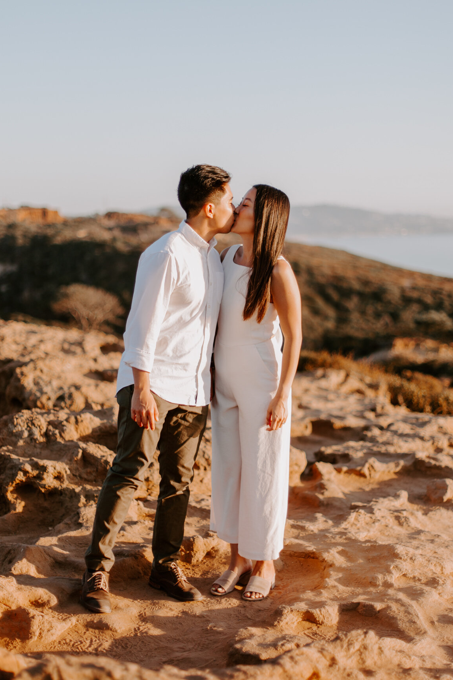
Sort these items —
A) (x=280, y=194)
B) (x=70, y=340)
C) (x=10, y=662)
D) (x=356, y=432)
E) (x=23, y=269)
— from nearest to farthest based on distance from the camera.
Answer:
(x=10, y=662) < (x=280, y=194) < (x=356, y=432) < (x=70, y=340) < (x=23, y=269)

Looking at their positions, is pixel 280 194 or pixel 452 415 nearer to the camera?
pixel 280 194

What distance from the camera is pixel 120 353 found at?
7207mm

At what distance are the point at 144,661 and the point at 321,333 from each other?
1033 inches

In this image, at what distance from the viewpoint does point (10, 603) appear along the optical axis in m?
2.37

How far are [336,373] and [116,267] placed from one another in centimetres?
2710

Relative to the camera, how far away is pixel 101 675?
5.13ft

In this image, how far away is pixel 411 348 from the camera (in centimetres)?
2062

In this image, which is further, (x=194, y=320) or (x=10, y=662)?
(x=194, y=320)

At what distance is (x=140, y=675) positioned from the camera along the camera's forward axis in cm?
158

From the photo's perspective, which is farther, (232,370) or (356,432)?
(356,432)

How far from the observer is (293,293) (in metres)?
2.80

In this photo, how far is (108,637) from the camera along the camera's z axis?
2304mm

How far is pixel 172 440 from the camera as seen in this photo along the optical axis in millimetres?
2839

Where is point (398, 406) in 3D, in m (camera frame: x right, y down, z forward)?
(2.56, 0.98, 8.49)

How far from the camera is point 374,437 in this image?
559cm

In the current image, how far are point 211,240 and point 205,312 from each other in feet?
1.29

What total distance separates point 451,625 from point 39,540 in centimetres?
209

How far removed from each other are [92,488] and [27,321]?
45.6ft

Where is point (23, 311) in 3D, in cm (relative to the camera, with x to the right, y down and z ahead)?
(-1174, -165, 3290)

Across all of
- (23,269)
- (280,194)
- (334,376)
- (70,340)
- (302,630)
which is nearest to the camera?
(302,630)

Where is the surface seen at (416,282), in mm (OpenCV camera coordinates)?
(11198, -3405, 33722)

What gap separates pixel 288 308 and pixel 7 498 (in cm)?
222
